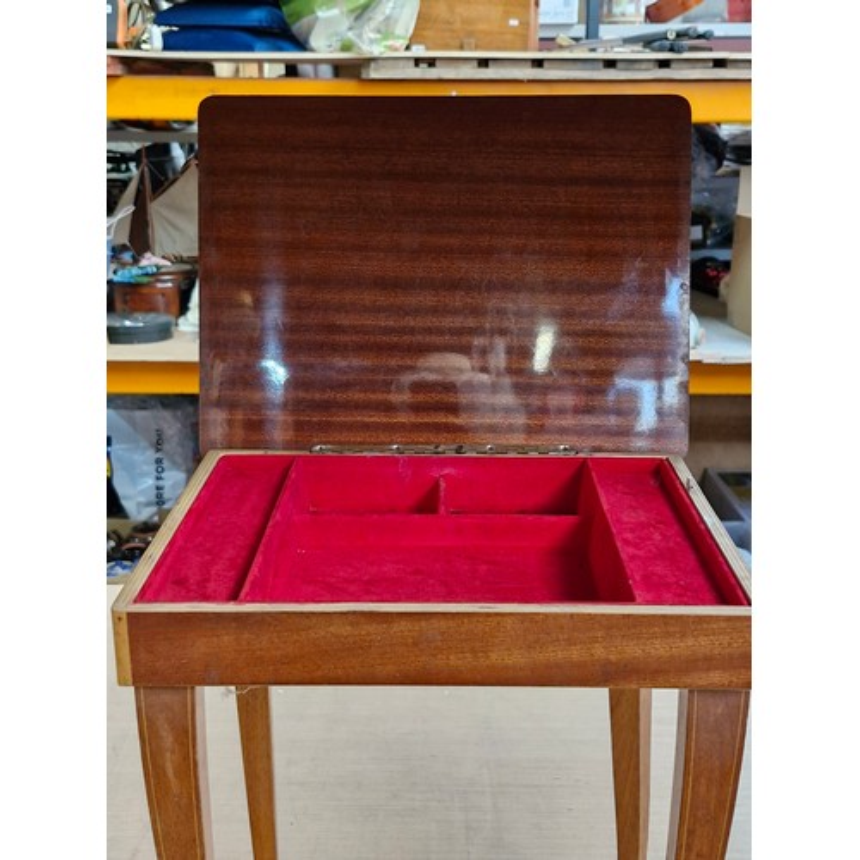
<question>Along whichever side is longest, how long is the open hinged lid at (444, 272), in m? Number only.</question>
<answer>0.44</answer>
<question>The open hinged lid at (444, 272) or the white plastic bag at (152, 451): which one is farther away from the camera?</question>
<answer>white plastic bag</answer>
